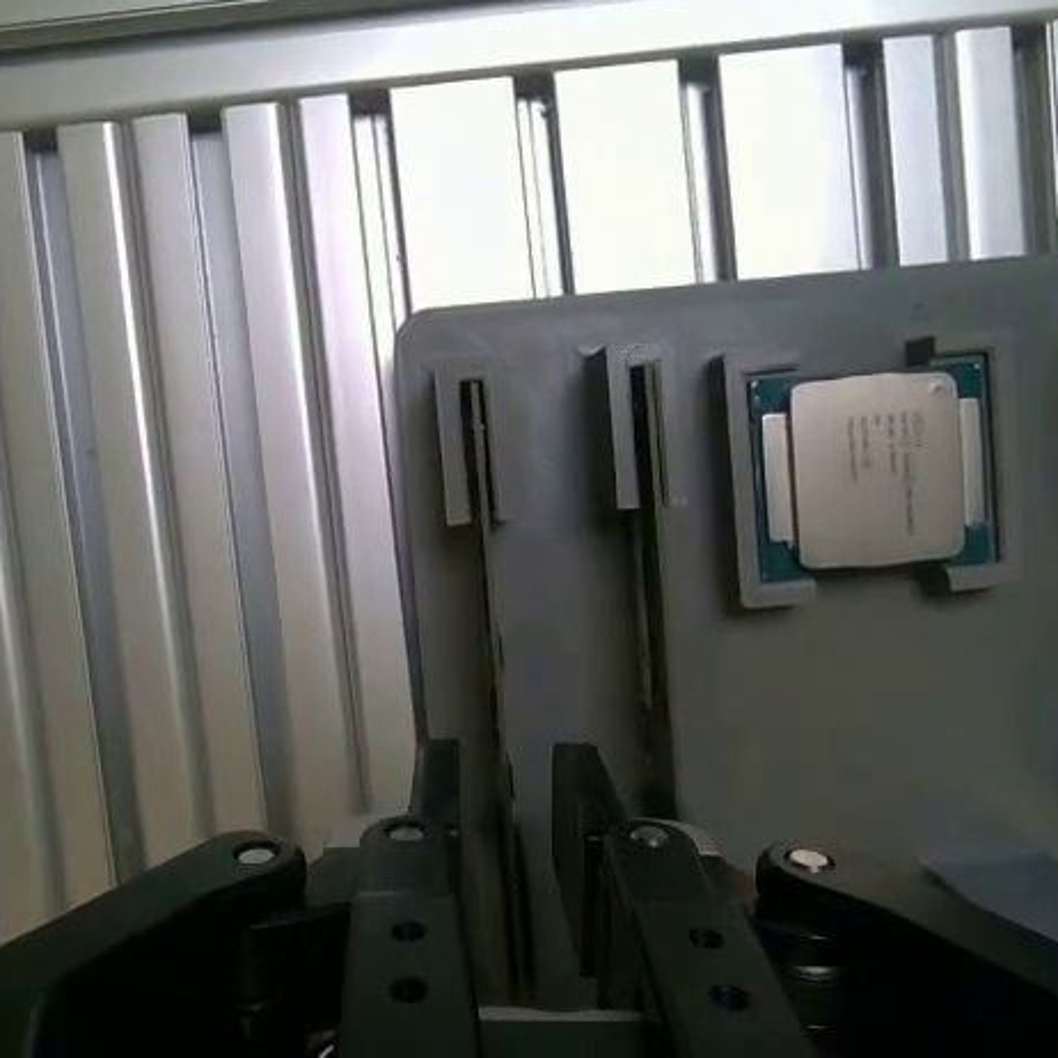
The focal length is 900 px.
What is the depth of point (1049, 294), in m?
0.21
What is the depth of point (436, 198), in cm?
22.0
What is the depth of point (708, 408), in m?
0.21
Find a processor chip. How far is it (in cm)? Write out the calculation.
Pixel: (878, 468)
Edges: (871, 377), (884, 564)
Size in the image = √((884 - 871)² + (564 - 377)²) = 187 px
Real size ≈ 4.2 cm
Distance = focal length · real size / size in the image = 900 · 4.2 / 187 = 20.2 cm
